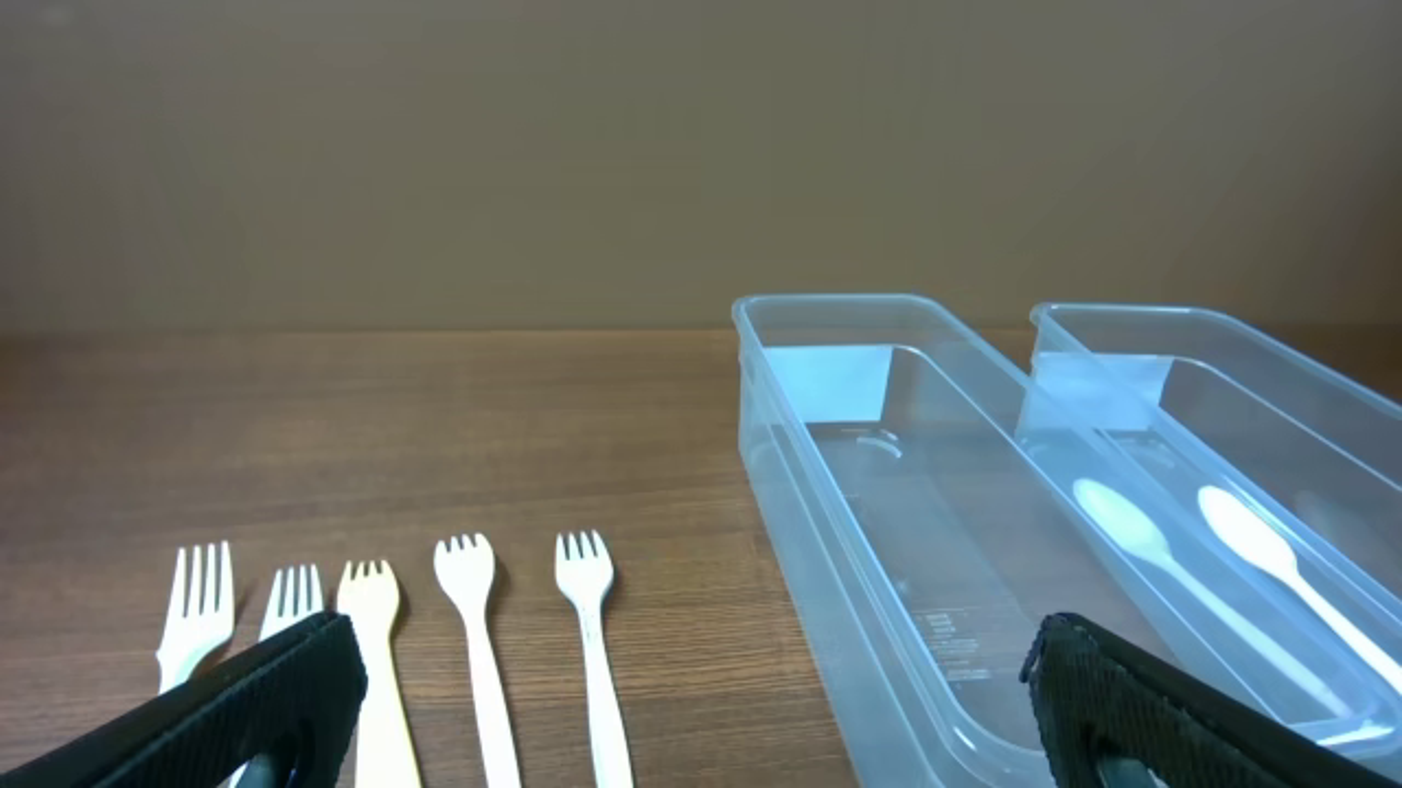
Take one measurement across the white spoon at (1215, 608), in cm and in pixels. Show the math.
True span ≈ 11.8 cm
Edges: (1079, 480), (1293, 681)
Apparent span = sqrt((1293 - 1079)^2 + (681 - 480)^2) = 294 px
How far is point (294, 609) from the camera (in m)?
0.330
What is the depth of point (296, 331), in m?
0.598
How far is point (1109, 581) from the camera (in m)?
0.362
